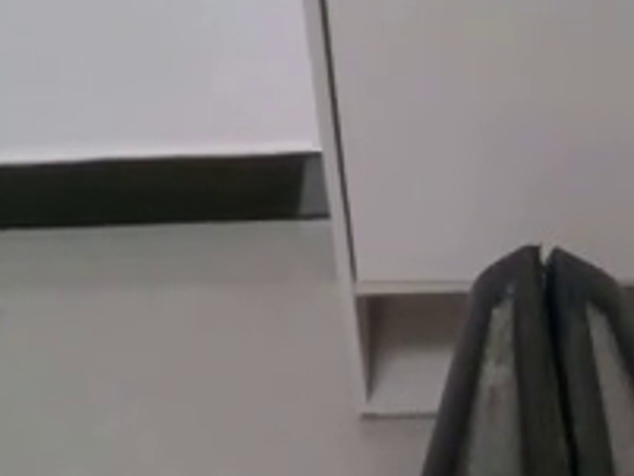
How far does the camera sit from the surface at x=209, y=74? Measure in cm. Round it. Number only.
85
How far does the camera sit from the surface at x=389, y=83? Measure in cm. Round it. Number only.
56
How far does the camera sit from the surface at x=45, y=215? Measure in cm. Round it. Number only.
93
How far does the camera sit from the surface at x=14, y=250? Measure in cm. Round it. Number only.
92
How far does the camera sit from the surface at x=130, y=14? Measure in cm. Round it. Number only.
82
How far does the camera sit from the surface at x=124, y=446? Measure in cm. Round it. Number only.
74
